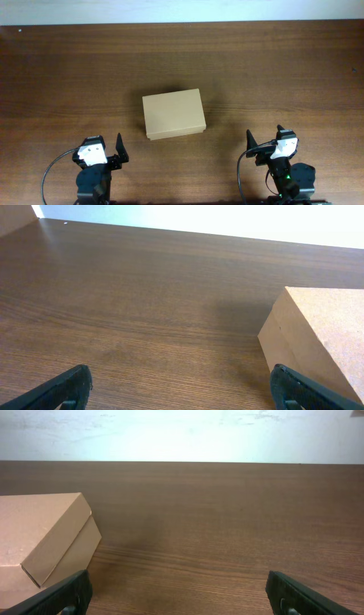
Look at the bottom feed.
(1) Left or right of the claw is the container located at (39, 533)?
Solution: left
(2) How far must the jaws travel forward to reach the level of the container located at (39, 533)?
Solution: ~11.4 centimeters
